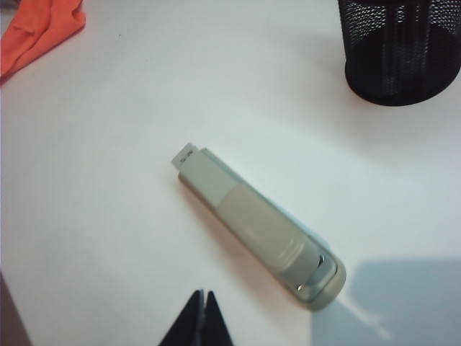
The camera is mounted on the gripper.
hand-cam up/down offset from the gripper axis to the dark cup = 4.1 centimeters up
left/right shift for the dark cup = 11.4 centimeters to the right
